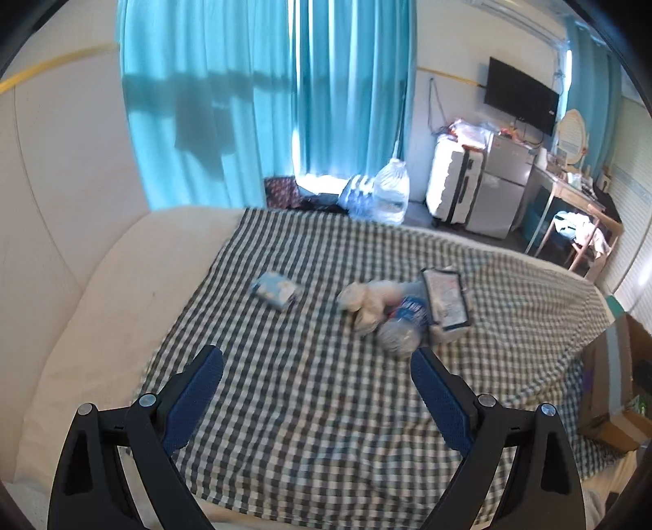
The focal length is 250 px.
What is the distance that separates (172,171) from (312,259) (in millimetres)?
691

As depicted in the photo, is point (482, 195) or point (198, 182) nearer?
point (198, 182)

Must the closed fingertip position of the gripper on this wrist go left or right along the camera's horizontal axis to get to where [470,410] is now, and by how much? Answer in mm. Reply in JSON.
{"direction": "right", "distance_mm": 50}

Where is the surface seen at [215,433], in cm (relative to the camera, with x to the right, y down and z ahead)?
(-13.4, 20.4, 26.7)

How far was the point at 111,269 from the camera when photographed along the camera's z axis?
0.462 m

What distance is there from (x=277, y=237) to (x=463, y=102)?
6.198 feet

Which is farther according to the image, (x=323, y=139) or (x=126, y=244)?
(x=323, y=139)

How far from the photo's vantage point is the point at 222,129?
35.99 inches

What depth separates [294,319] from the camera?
0.394 m

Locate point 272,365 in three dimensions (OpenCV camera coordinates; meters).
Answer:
(-0.065, 0.124, 0.346)

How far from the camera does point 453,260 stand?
0.474 meters

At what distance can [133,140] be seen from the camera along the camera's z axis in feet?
1.826

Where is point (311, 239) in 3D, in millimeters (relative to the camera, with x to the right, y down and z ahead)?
(-11, -84, 521)

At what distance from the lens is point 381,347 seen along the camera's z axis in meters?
0.367

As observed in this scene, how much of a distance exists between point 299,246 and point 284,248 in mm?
31

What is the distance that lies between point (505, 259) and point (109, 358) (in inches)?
33.17

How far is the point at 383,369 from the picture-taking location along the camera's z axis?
13.46 inches

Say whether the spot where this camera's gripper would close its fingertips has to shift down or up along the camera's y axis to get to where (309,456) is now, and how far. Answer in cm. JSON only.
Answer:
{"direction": "down", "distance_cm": 18.2}

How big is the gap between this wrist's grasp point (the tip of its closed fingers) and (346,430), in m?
0.225

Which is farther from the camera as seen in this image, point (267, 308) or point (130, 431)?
point (267, 308)

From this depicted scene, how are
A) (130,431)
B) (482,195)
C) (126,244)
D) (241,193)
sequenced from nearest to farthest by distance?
(130,431) < (126,244) < (241,193) < (482,195)

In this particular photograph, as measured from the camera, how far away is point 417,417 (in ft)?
0.925

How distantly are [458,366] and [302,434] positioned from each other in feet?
0.832

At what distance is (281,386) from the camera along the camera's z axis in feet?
1.041

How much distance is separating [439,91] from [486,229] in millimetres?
1131

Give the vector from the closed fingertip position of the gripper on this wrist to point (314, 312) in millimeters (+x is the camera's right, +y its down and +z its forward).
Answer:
(-3, 18, 281)

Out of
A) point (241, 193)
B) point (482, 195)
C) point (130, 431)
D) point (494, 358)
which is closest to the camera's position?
point (130, 431)
